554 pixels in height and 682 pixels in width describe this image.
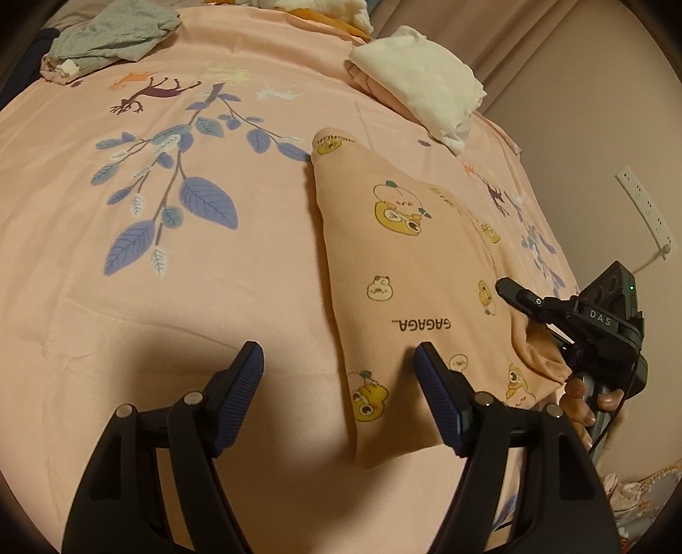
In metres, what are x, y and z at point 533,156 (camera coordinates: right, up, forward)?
(0.936, 0.592, 0.902)

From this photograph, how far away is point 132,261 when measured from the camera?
0.103 metres

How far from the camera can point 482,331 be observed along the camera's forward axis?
143 mm

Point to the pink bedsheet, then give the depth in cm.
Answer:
[255, 277], 13.2 cm

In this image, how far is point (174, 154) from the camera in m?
0.148

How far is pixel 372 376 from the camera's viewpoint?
115mm

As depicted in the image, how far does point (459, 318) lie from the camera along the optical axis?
0.449 ft

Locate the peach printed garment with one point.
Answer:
(408, 272)

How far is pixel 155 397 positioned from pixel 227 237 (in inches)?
3.64

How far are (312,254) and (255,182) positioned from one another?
0.068 meters

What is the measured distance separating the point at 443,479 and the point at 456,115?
21.11 inches

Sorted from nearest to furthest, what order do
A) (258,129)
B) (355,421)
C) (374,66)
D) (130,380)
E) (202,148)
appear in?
(130,380) → (355,421) → (202,148) → (258,129) → (374,66)

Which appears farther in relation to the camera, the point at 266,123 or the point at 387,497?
the point at 266,123

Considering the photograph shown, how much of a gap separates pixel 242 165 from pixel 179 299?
113 mm

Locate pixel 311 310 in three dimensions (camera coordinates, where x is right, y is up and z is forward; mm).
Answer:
(-16, -17, 136)

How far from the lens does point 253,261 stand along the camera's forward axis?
0.136m

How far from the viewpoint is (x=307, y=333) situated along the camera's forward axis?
0.421 ft

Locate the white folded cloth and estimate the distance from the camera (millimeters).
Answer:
(421,85), 368 millimeters

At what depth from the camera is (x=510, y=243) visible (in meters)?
0.338

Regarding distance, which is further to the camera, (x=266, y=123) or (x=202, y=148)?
(x=266, y=123)
